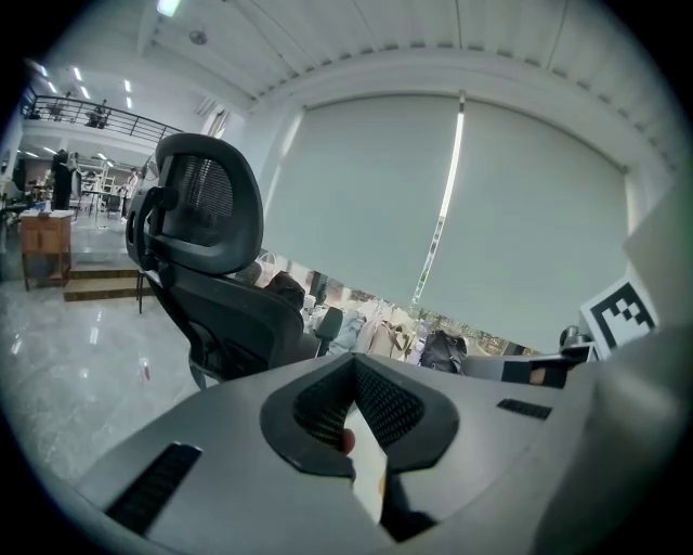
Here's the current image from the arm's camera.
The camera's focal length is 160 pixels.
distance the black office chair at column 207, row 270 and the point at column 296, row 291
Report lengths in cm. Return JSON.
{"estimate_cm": 108.7}
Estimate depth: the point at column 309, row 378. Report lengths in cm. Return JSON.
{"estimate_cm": 7.5}
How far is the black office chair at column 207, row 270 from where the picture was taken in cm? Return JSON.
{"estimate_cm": 17.4}
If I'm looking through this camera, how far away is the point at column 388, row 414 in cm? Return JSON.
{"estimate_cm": 7.1}
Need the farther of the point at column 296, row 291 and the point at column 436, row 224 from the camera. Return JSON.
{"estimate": "point at column 296, row 291"}
